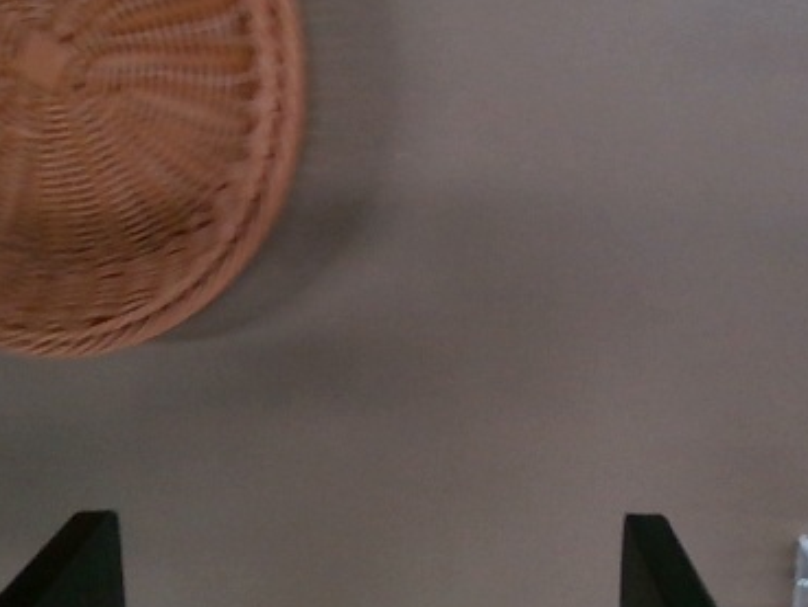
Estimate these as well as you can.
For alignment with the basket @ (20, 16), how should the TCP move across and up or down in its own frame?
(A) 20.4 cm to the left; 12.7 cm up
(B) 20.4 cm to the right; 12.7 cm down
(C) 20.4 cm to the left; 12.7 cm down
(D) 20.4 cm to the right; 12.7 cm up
(A)
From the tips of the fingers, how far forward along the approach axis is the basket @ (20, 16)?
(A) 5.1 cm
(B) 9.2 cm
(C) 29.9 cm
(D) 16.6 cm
(C)
